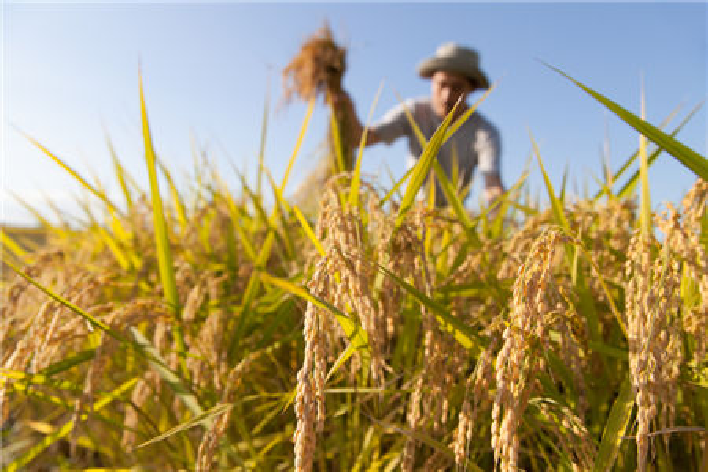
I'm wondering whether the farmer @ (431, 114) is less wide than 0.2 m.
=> No
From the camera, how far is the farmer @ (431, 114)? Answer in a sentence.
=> The camera is separated from the farmer @ (431, 114) by 1.98 m.
